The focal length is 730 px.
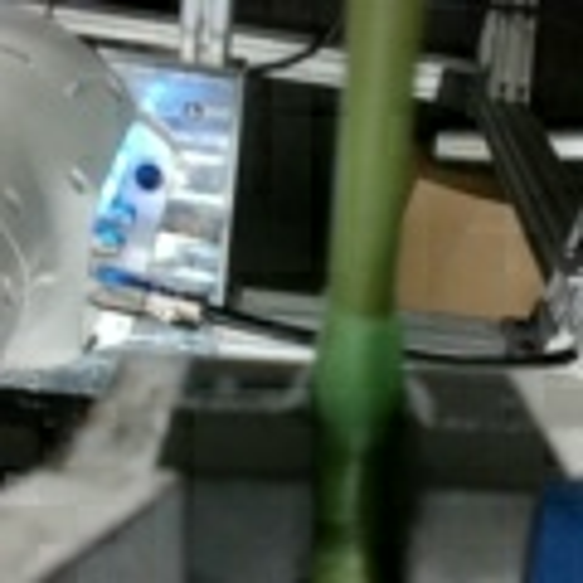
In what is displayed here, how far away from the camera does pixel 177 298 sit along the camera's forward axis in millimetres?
412

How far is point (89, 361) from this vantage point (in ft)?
1.66

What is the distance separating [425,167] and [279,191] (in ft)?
1.25

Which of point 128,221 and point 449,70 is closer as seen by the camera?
point 128,221

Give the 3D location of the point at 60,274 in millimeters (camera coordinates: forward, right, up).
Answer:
(343, -117, 19)

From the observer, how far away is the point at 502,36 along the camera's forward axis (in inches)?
40.39

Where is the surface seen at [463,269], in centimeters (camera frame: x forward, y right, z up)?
(110.4, 22.3, 6.7)

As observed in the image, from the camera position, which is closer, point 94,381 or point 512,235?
point 94,381

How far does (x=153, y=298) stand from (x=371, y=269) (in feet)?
1.18

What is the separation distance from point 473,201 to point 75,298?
0.78m

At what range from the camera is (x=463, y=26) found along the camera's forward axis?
1.12 m

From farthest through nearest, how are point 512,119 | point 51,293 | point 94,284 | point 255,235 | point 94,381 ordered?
point 255,235 → point 512,119 → point 94,381 → point 94,284 → point 51,293

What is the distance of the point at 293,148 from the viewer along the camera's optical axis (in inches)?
53.68

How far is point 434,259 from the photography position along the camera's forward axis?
43.46 inches

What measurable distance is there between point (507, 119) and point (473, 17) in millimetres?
256

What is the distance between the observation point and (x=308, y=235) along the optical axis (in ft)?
4.68

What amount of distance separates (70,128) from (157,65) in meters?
0.07

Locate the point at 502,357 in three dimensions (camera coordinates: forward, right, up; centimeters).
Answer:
(48.1, 12.3, -2.8)

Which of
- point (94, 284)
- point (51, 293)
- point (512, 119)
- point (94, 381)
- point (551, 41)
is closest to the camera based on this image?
point (51, 293)

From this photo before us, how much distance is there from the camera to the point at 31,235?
0.31m

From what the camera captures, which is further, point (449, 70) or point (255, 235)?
point (255, 235)

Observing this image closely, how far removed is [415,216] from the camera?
1.08 m

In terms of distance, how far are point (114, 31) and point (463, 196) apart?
20.90 inches
